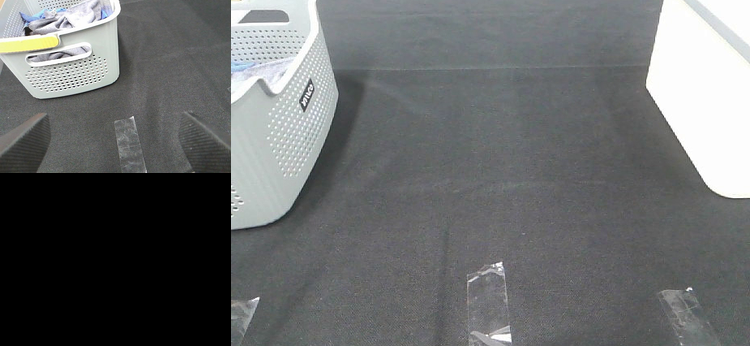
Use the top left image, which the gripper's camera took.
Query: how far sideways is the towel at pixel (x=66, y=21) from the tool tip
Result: left 12.2 centimeters
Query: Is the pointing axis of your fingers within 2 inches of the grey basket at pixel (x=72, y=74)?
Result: no
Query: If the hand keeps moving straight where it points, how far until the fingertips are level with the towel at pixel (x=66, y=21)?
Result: approx. 40.0 centimeters
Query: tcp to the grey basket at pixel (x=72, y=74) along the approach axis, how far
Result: approx. 26.3 centimeters
